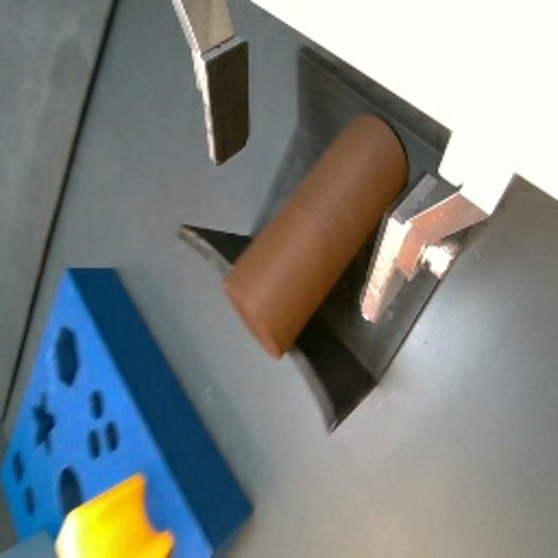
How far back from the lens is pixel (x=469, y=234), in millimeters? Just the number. 187
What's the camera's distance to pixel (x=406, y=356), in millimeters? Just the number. 205
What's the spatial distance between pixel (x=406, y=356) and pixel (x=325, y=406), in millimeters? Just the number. 73
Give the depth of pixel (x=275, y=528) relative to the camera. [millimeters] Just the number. 253
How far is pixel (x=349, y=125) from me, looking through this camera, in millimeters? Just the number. 179
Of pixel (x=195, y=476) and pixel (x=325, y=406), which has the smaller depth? pixel (x=325, y=406)
